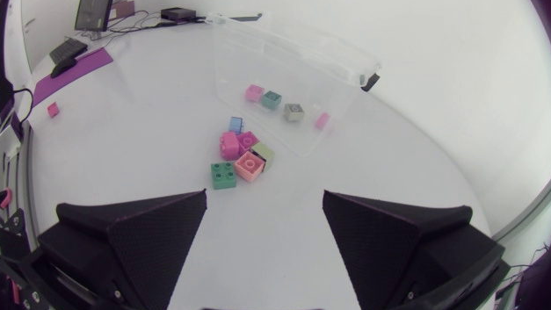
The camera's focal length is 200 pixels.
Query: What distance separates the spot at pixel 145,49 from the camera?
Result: 512 mm
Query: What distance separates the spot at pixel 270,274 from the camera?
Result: 207 mm
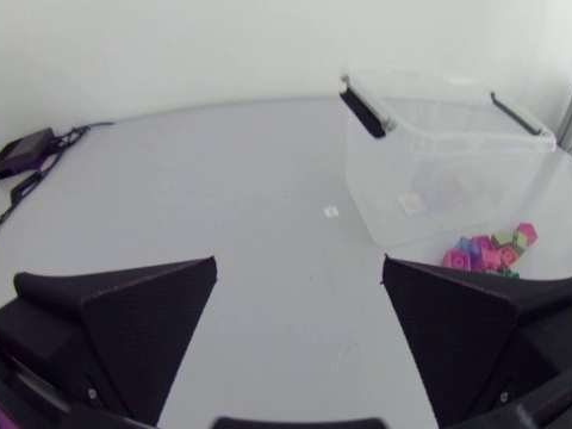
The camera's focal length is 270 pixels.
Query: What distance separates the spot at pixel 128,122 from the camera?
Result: 579 mm
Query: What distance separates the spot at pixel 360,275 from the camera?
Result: 305 mm
